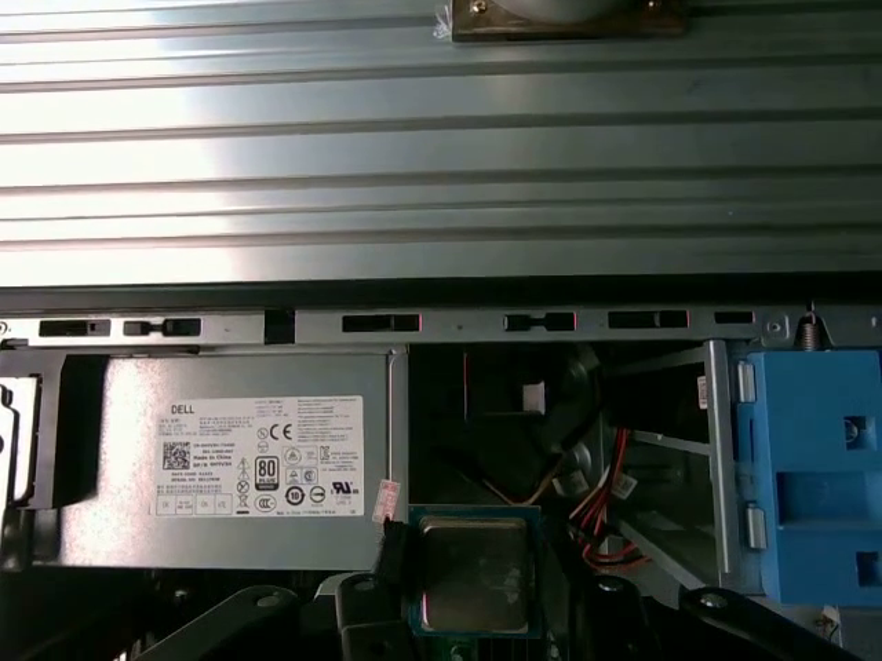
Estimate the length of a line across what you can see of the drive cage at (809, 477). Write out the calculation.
True span ≈ 8.0 cm
Opposite edges: (809, 351), (809, 603)
Span in the image = 603 - 351 = 252 px
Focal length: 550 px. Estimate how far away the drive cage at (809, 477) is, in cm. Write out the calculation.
Distance from the camera = focal length × true span / span in the image = 550 × 8.0 / 252 = 17.5 cm
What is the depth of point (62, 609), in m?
0.225
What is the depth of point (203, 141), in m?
0.383
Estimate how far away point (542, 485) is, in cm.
27.7
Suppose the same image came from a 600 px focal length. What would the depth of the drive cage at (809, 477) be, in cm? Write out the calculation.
Distance from the camera = focal length × true span / span in the image = 600 × 8.0 / 252 = 19.0 cm
